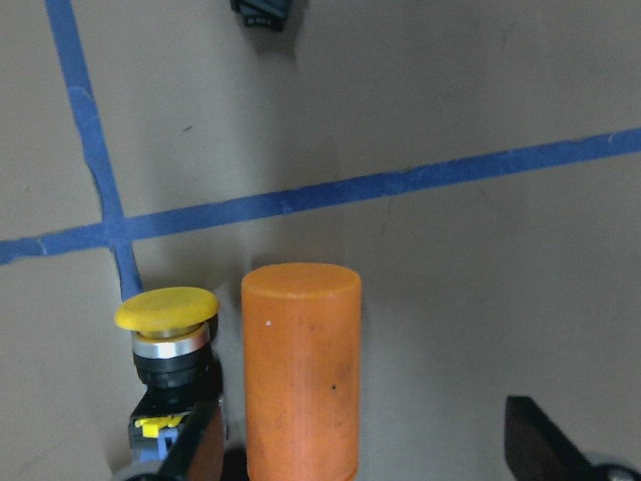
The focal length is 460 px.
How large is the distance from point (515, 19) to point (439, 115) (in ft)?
0.158

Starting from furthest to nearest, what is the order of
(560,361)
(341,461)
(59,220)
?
(560,361)
(59,220)
(341,461)

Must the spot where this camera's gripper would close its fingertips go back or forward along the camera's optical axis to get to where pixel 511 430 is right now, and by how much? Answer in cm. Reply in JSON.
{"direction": "back", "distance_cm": 2.0}

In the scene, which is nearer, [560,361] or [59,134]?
[59,134]

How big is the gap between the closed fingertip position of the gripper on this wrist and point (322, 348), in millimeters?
24

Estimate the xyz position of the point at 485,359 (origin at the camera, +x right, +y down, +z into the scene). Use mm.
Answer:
(75, 54, 215)

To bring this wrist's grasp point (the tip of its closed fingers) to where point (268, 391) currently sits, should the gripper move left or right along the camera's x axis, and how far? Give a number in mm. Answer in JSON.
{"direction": "left", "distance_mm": 32}

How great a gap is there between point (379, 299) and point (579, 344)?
0.097 metres

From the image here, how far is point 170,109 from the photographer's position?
0.187 meters

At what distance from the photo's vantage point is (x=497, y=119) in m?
0.195

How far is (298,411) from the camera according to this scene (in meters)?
0.165

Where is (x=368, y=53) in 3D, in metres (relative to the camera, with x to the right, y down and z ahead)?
(0.018, -0.076, 0.187)

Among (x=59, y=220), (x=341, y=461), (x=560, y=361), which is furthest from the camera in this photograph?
(x=560, y=361)

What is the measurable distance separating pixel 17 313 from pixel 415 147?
0.184 meters

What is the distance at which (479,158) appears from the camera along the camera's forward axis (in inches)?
7.76

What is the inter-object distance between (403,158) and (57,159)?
0.141 m

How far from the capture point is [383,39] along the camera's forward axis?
0.612ft

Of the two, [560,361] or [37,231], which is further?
[560,361]

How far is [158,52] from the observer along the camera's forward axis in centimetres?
18.3

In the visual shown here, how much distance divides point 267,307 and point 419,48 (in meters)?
0.119

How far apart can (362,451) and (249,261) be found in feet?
0.347

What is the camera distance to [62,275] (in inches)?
7.76

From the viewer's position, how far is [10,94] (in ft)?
0.599

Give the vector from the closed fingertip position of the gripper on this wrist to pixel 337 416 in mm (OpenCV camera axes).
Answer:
(-7, 6, 8)

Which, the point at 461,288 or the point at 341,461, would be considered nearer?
the point at 341,461

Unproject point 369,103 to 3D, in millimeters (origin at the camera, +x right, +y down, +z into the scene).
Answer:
(19, -57, 191)

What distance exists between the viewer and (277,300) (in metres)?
0.160
